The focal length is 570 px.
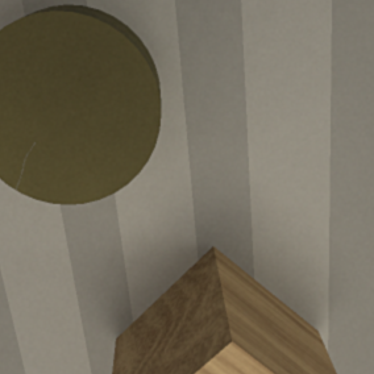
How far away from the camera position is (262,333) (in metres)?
0.17

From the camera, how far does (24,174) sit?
16.6 cm

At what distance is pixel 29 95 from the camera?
0.16 meters

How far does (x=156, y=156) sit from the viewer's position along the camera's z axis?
0.623 feet

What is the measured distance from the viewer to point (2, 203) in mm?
193

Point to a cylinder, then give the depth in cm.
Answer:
(64, 104), 15.9 cm

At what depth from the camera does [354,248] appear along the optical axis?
20.7cm

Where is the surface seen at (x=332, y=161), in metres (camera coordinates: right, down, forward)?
(0.048, -0.008, 0.194)

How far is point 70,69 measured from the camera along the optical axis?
0.15 metres

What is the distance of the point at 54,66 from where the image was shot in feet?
0.51

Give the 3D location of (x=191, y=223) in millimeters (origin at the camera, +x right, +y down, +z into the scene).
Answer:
(1, 13, 200)
